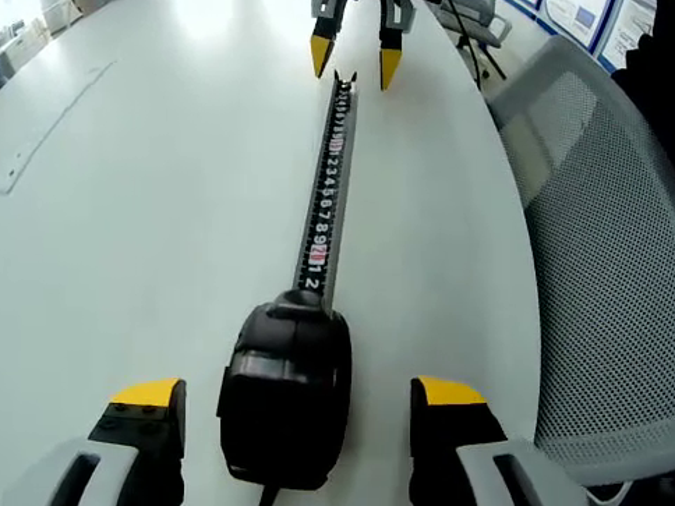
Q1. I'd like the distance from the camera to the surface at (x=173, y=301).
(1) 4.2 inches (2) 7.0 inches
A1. 2

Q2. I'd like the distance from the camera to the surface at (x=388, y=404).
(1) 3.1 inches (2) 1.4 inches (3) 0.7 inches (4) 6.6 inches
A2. 4

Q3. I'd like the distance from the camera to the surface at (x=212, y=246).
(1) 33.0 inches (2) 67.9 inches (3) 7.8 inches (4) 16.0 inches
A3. 3

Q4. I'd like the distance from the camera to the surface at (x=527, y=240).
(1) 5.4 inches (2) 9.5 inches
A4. 2

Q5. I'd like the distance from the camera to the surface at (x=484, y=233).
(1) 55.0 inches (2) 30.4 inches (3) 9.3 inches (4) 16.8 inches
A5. 3

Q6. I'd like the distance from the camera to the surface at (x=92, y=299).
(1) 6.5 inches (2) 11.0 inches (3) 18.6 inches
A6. 1

